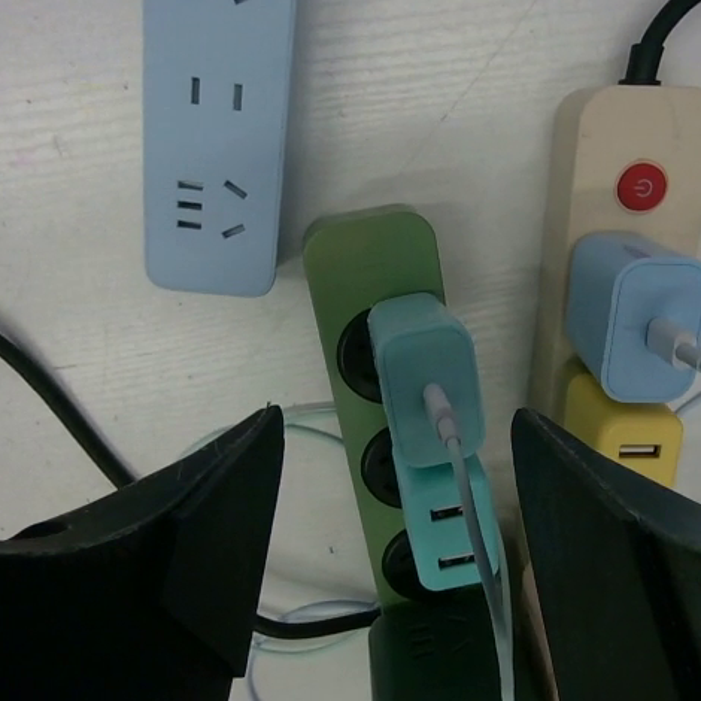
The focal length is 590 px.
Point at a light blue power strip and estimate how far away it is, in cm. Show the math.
Position in the image: (219, 41)
Endpoints: (143, 131), (284, 142)
Apparent span = √((284 − 143)² + (142 − 131)²) = 141 px
Actual span ≈ 4.4 cm
Depth = focal length × actual span ÷ apparent span = 590 × 4.4 ÷ 141 = 18.4 cm
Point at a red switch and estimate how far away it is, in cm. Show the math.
Position in the image: (645, 182)
Endpoints: (623, 206), (661, 168)
Apparent span = √((661 − 623)² + (206 − 168)²) = 54 px
Actual span ≈ 1.6 cm
Depth = focal length × actual span ÷ apparent span = 590 × 1.6 ÷ 54 = 17.5 cm
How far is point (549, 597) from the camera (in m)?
0.113
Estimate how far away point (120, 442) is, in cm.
25.6
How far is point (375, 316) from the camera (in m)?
0.183
